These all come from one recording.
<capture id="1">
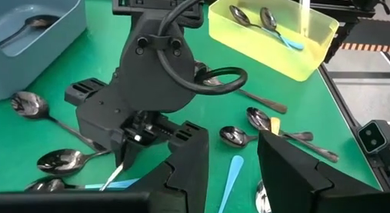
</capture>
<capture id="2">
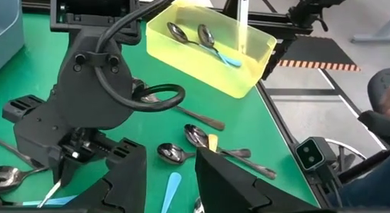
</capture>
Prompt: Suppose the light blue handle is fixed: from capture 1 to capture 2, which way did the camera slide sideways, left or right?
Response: right

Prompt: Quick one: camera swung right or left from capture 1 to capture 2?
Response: right

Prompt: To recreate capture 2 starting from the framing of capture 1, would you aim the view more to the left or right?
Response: right

